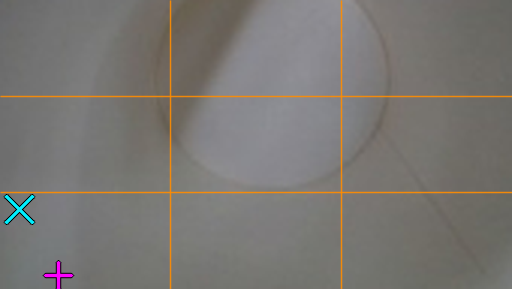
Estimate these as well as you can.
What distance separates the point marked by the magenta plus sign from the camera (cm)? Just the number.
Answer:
9.6
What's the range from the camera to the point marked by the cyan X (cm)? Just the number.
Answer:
9.1
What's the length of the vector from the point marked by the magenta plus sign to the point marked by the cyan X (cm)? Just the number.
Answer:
1.2
